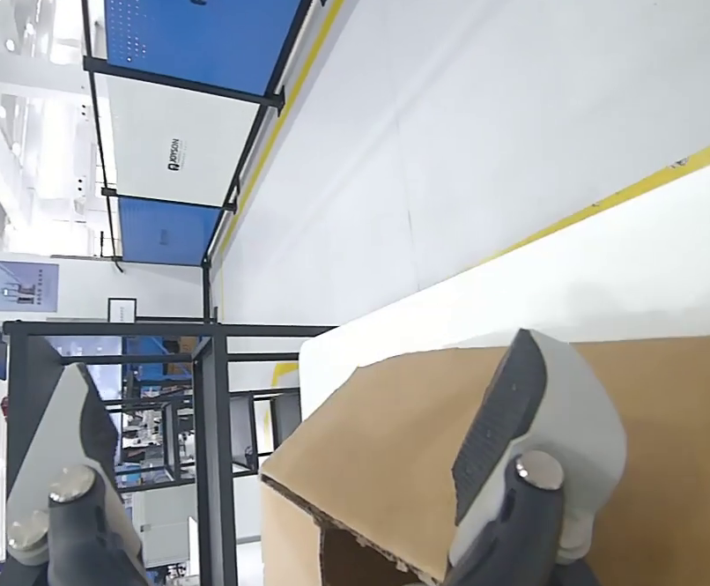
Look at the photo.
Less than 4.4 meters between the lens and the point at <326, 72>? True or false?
True

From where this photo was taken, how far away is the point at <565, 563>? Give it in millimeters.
Roughly 79 millimeters

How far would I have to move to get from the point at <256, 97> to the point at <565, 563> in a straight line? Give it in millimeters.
Roughly 3066 millimeters

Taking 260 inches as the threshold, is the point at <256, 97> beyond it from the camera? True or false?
False

